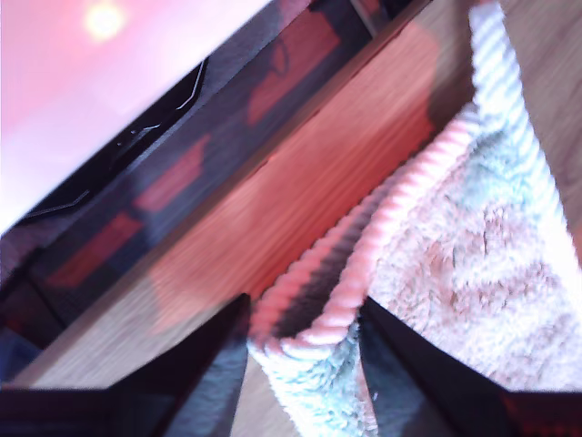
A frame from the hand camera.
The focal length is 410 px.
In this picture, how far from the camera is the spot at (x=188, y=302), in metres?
The camera is 0.123 metres from the spot at (x=188, y=302).

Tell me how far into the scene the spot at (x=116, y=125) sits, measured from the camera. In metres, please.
Maybe 0.109 metres.

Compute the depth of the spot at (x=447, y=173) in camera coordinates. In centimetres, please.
I'd estimate 14.5 centimetres.

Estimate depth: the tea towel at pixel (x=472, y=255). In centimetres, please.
I'd estimate 15.9 centimetres.

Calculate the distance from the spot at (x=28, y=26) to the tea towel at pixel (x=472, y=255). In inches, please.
I get 6.2 inches.

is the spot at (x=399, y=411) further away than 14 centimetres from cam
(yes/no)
no

